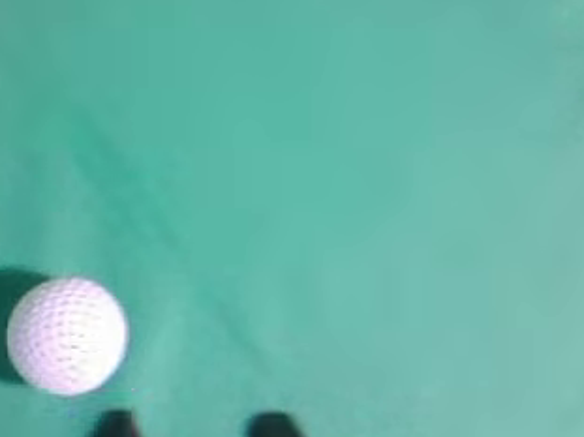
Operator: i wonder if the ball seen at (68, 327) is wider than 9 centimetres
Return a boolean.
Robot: False
